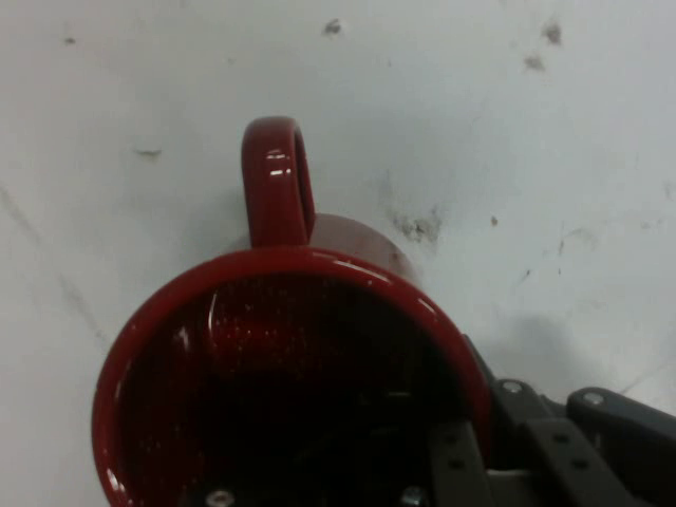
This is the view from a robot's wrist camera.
In the real scene, point column 642, row 368 and point column 156, row 116 are separated by 22.1 centimetres, point to point.
In the real scene, point column 76, row 348 and point column 337, row 80 are separated by 16.7 centimetres, point to point.
In the real scene, point column 631, row 35 and point column 567, row 287 are separated by 9.6 centimetres, point to point.
The z-distance from the camera to point column 157, row 50 is 25.9 centimetres.
Along the camera's viewing axis, point column 337, row 80 is 25.1 centimetres out.
The camera is separated from point column 567, row 287 by 25.4 centimetres.
